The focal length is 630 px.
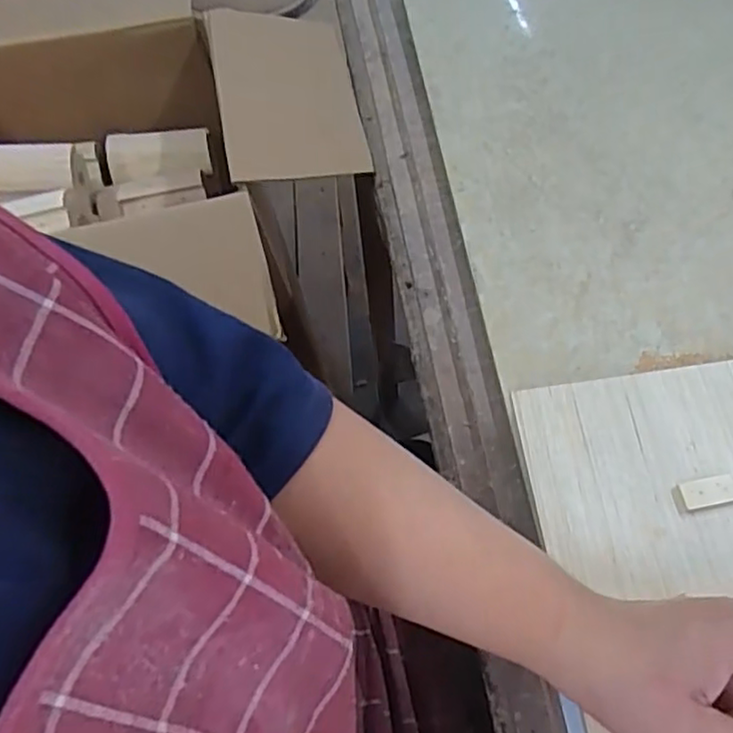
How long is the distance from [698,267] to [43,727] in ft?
1.48

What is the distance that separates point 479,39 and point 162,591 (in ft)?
1.90

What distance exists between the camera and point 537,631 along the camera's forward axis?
0.27 meters

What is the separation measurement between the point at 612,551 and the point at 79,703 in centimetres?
25.7

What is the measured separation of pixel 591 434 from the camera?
1.189 feet

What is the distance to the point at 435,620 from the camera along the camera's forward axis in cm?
29.7

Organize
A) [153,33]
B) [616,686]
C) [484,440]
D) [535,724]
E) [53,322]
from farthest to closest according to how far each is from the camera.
1. [153,33]
2. [484,440]
3. [535,724]
4. [616,686]
5. [53,322]

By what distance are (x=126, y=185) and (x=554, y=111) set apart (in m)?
0.45

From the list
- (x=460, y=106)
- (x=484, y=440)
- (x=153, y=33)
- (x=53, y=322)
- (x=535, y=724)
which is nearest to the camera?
(x=53, y=322)

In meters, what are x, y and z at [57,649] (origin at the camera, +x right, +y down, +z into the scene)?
(-0.063, 0.060, 0.160)

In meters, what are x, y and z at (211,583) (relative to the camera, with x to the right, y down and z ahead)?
(-0.038, 0.057, 0.188)

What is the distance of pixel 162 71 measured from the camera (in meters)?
0.70

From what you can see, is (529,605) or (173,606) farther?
(529,605)

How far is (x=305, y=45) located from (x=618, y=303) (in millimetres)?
464

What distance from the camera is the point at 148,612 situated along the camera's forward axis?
6.95 inches

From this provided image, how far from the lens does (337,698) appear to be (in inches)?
9.20

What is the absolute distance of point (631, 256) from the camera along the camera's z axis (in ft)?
1.46

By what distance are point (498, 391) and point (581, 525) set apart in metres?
0.12

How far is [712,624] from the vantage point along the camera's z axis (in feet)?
0.83

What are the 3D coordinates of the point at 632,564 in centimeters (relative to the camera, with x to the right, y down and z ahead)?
(14.6, 10.7, 32.6)

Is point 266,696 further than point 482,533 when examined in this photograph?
No

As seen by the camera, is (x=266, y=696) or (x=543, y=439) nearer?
(x=266, y=696)

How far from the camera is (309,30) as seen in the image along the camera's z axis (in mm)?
668
